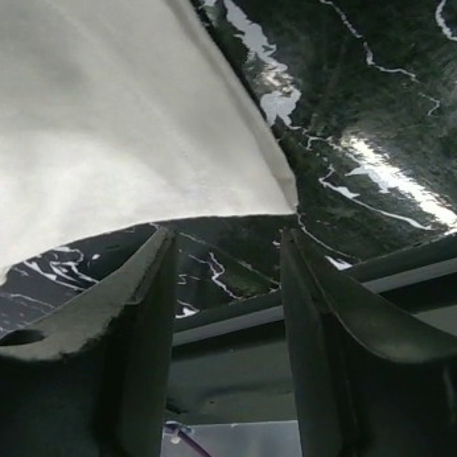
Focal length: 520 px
Figure out the distance from the fingertips to the white cloth located at (x=23, y=93). Approximately 0.069 m.
